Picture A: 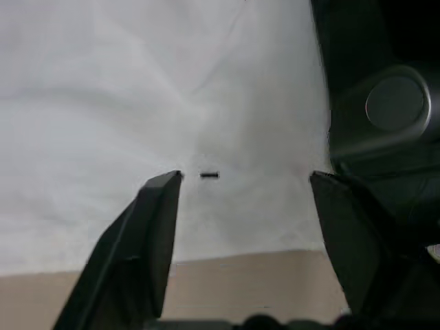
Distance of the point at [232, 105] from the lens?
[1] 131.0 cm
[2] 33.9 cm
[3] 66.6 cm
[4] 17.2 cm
[4]

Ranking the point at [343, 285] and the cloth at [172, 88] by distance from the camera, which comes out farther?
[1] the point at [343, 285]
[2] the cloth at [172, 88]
[2]

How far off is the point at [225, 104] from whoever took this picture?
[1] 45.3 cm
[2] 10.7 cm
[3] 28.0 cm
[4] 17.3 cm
[4]

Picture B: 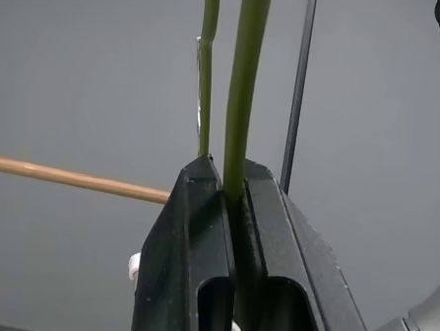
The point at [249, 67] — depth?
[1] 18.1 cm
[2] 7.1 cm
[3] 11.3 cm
[2]

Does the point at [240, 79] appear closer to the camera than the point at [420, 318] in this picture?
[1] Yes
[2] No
[1]

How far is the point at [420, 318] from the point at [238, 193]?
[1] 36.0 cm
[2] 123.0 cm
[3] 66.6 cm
[1]

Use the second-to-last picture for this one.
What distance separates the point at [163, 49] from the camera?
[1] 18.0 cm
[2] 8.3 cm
[1]

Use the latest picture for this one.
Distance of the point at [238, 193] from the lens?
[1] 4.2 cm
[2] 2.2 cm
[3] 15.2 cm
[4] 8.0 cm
[4]

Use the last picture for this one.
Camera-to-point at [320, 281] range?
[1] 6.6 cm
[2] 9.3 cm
[1]

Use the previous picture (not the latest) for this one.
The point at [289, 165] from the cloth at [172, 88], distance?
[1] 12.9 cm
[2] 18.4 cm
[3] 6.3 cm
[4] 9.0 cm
[4]

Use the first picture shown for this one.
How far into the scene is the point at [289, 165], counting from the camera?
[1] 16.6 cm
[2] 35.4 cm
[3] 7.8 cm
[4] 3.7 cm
[1]

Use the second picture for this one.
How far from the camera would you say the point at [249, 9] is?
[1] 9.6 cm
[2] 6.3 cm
[2]

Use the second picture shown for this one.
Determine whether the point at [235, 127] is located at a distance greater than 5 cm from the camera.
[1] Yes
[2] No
[1]

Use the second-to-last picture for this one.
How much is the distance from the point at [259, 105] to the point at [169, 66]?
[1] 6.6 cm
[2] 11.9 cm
[1]

